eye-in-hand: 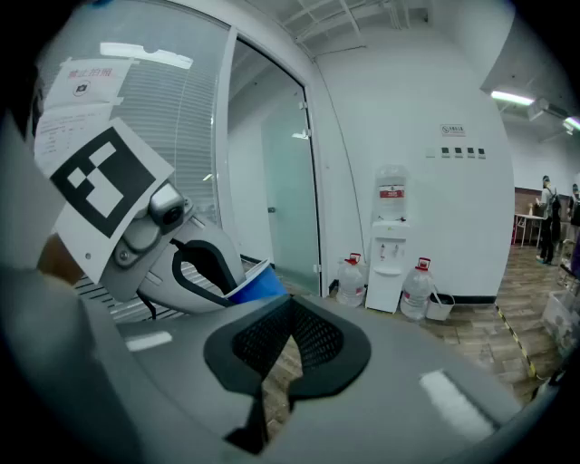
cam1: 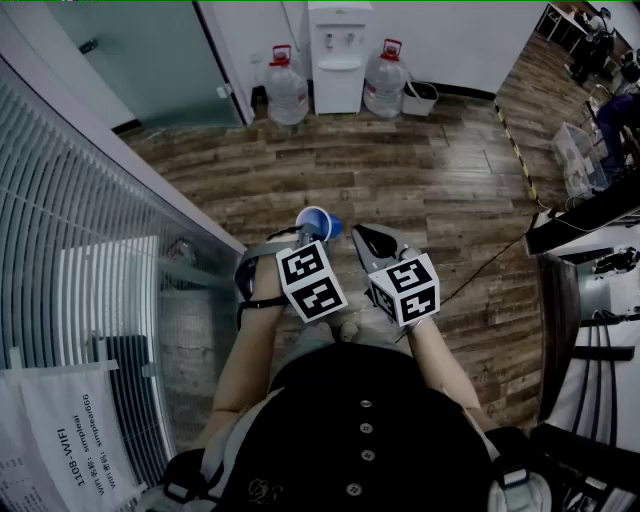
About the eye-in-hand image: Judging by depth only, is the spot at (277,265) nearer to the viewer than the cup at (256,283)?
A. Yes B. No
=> B
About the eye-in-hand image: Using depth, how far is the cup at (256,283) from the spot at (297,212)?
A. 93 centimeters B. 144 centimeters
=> B
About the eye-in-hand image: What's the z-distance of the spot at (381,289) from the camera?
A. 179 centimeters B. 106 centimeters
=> B
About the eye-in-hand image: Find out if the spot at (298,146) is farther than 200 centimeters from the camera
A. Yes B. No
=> B
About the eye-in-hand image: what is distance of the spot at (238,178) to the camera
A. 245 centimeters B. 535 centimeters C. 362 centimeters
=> A
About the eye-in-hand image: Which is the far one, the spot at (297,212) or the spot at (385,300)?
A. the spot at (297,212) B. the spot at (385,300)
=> A
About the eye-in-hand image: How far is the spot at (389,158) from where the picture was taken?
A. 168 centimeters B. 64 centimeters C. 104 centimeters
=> C
